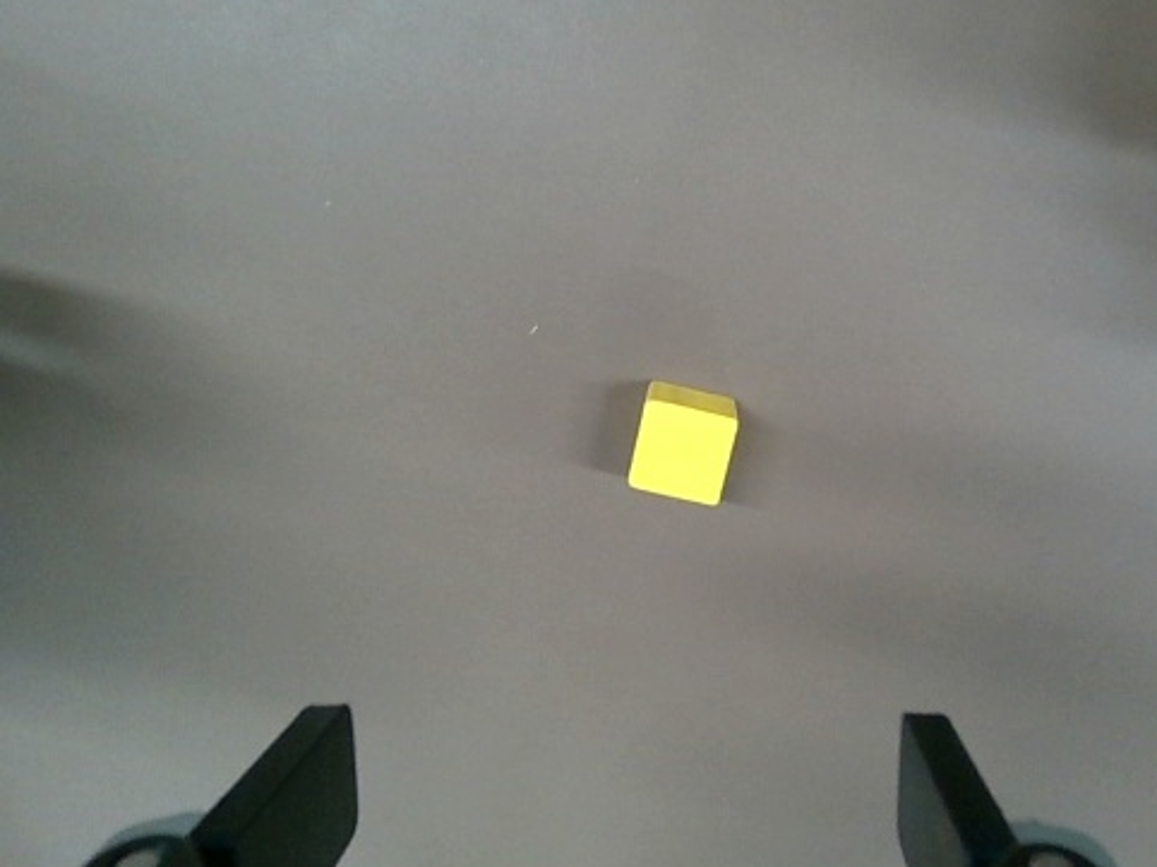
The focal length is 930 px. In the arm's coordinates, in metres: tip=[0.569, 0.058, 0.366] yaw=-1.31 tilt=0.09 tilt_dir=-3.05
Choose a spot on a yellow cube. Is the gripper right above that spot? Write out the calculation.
Yellow cube: at (687, 428)
Going straight down, the gripper lands at: (680, 370)
Offset right in the image ≈ 0.003 m
Offset up in the image ≈ -0.023 m
Image right, in the arm's axes = (cos(yaw), sin(yaw)) = (cos(-1.31), sin(-1.31)) = (0.258, -0.966)
Image up, in the arm's axes = (-sin(yaw), cos(yaw)) = (0.966, 0.258)
Move = offset right × image right + offset up × image up = 0.003 × (0.258, -0.966) + (-0.023) × (0.966, 0.258) = (-0.021, -0.009) m
New position = tip + move = (0.569, 0.058) + (-0.021, -0.009) = (0.548, 0.049) m
Length of the move = √((-0.021)² + (-0.009)²) = 0.023 m
Lined up (within 0.02 m)? 0.023 ≥ 0.02, so no
